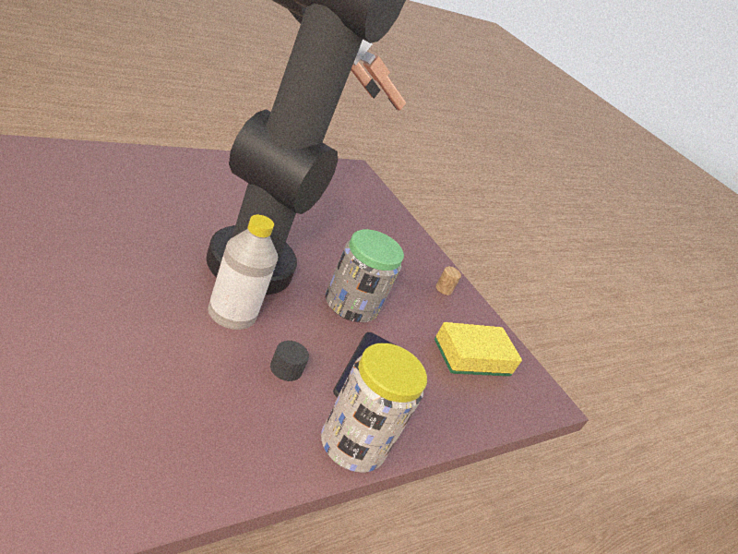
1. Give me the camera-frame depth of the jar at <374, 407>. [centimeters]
69.2 cm
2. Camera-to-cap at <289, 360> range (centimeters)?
81.6 cm
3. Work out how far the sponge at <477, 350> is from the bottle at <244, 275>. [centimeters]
37.0 cm
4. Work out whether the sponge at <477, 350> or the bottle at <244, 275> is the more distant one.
The sponge
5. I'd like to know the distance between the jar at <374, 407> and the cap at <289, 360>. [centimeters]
16.7 cm
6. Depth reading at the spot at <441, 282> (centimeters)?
111.8 cm
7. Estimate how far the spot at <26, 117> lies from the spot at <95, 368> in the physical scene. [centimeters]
179.3 cm
